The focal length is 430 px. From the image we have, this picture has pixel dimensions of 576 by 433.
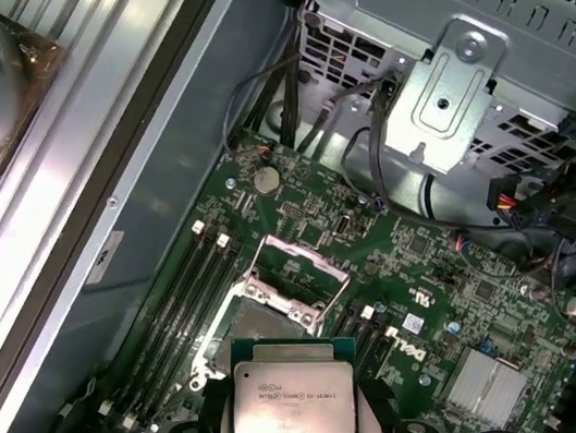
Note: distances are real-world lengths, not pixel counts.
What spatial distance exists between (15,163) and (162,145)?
236mm

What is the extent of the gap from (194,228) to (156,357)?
10.3 cm

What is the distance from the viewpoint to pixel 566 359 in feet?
1.043

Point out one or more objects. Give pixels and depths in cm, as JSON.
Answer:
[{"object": "cpu cover", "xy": [304, 266], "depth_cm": 32.3}]

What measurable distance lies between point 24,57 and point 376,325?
35.5cm

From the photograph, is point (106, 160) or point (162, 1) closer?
point (106, 160)

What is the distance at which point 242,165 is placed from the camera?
0.329m

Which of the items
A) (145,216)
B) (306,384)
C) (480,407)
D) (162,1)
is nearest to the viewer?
(306,384)

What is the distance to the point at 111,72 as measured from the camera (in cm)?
35.8

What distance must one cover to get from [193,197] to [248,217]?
4.4 centimetres

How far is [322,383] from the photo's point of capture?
0.482 feet

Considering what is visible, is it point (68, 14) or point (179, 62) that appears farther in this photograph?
point (68, 14)

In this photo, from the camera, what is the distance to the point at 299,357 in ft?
0.504

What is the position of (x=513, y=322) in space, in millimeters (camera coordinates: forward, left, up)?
(320, -165, -78)

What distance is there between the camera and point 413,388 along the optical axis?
317 mm

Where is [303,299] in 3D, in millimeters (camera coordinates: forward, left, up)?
(321, -11, -62)

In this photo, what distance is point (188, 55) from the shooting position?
0.182 metres

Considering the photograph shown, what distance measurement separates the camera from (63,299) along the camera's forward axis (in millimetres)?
173
